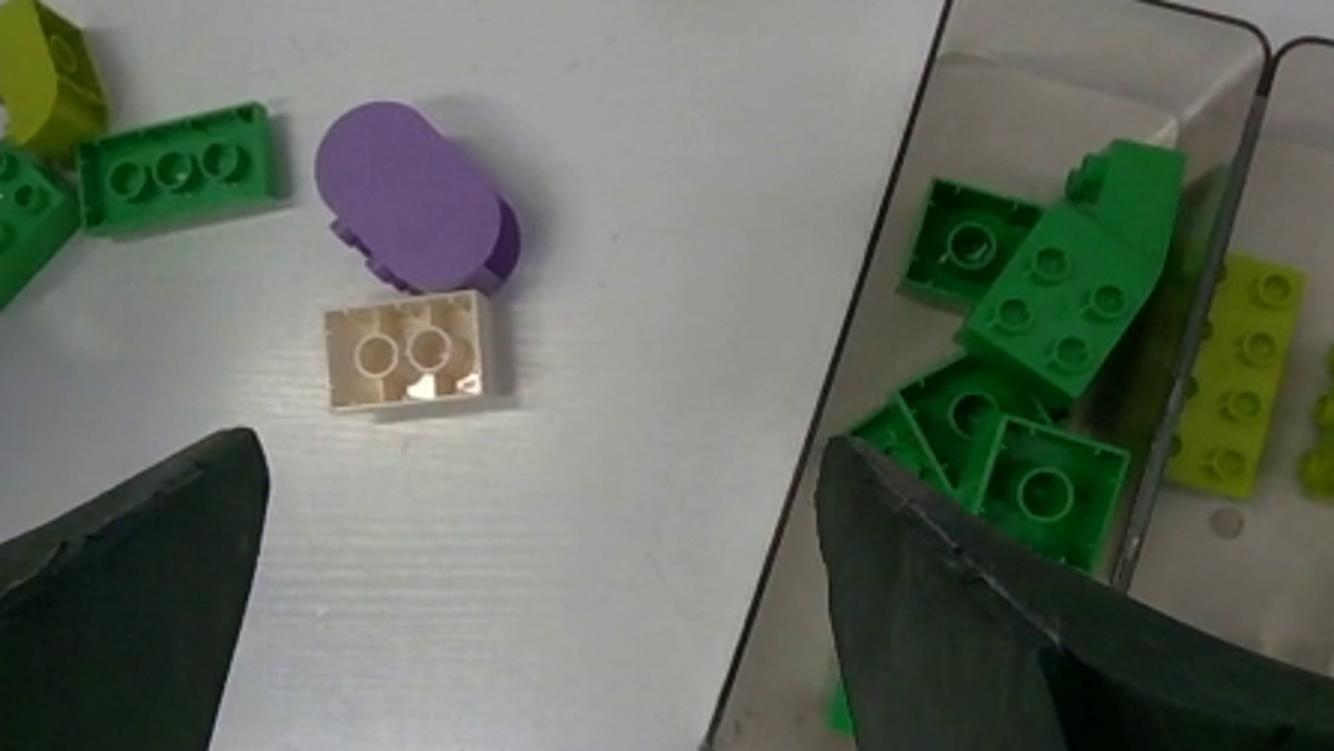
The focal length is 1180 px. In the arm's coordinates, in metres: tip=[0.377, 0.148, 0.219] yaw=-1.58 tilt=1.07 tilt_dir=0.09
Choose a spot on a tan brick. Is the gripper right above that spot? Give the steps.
Tan brick: at (408, 354)
Where the gripper would land: (687, 505)
Gap right in the image ≈ -0.078 m
Gap up in the image ≈ 0.043 m
Image right, in the arm's axes = (cos(yaw), sin(yaw)) = (cos(-1.58), sin(-1.58)) = (-0.009, -1.000)
Image up, in the arm's axes = (-sin(yaw), cos(yaw)) = (1.000, -0.009)
Move = gap right × image right + gap up × image up = -0.078 × (-0.009, -1.000) + 0.043 × (1.000, -0.009) = (0.044, 0.078) m
Goal = tip + move = (0.377, 0.148) + (0.044, 0.078) = (0.421, 0.226) m
Length of the move = √(0.044² + 0.078²) = 0.090 m
Lined up (within 0.02 m)? 0.090 ≥ 0.02, so no
